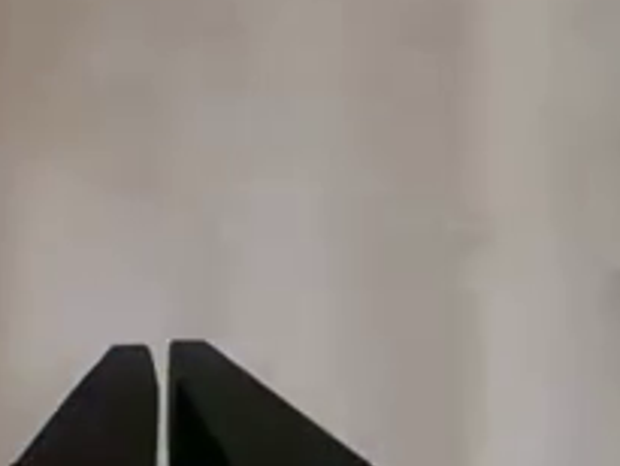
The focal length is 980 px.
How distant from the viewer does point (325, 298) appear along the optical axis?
297 millimetres

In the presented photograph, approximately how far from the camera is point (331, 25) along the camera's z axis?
1.027ft

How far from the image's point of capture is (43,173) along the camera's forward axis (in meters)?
0.273

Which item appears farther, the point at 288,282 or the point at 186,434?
the point at 288,282

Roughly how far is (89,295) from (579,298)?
0.494 feet

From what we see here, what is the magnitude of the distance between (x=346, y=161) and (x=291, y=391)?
71mm

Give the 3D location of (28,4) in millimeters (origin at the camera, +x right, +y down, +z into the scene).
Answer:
(-83, -68, 279)

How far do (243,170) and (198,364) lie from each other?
0.655ft

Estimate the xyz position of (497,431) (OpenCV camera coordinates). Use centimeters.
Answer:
(5.2, 5.8, 31.0)

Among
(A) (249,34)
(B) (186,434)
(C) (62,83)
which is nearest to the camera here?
(B) (186,434)

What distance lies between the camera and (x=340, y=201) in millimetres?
304

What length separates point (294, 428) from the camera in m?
0.084

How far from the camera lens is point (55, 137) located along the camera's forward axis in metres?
0.276

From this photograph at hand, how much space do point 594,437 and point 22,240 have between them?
0.179m

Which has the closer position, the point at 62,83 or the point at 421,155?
the point at 62,83

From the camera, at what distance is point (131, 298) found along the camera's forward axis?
0.276 metres

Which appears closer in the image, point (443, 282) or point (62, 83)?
point (62, 83)

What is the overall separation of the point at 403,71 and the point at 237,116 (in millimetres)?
56

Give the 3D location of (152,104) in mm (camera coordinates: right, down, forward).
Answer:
(-47, -38, 288)

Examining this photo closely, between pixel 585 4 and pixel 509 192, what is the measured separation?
71mm

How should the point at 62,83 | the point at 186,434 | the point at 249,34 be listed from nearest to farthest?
the point at 186,434
the point at 62,83
the point at 249,34

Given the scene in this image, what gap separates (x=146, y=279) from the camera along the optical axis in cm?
27.9

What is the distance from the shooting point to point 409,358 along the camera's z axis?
304 mm
